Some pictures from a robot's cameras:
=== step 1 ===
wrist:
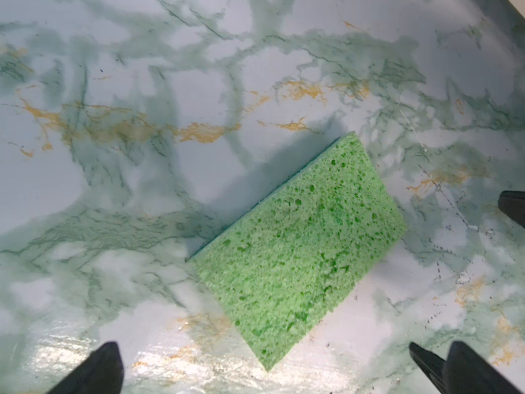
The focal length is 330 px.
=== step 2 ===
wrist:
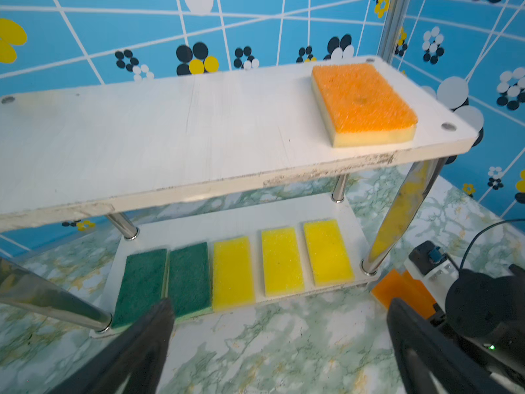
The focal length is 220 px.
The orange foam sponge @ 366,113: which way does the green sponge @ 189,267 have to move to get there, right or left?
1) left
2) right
2

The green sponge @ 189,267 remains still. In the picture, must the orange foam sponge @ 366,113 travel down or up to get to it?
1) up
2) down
2

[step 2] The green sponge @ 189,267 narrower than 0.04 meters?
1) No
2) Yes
1

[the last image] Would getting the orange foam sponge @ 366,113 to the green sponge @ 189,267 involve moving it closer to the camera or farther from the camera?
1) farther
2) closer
1

